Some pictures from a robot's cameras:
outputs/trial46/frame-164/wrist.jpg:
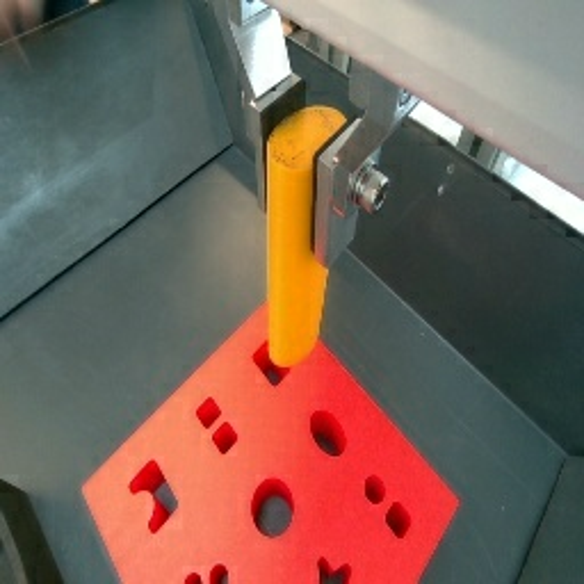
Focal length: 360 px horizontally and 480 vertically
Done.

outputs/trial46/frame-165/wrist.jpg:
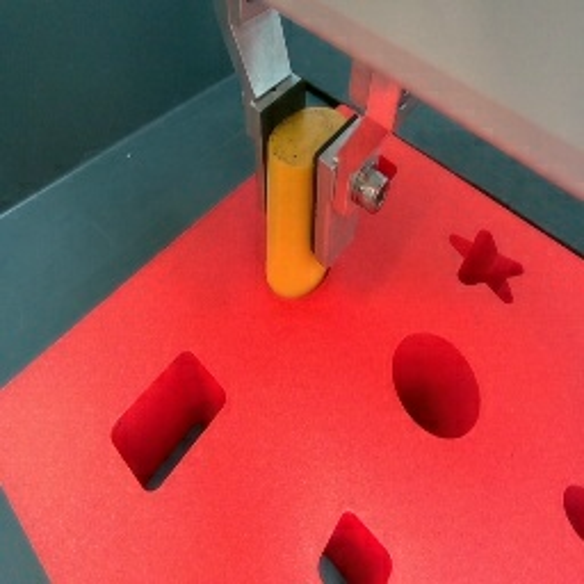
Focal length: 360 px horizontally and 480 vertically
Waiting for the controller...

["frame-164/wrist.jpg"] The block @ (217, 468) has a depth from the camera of 309 millimetres.
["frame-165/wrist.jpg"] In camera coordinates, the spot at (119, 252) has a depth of 221 millimetres.
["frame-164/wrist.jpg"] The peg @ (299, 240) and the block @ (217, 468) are 224 millimetres apart.
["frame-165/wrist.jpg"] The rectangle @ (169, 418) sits 149 millimetres from the camera.
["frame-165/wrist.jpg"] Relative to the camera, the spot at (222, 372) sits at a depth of 134 millimetres.
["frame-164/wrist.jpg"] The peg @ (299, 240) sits 139 millimetres from the camera.
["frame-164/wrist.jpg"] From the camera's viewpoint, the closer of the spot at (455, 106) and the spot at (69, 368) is the spot at (455, 106).
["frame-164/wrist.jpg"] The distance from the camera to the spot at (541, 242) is 320 millimetres.
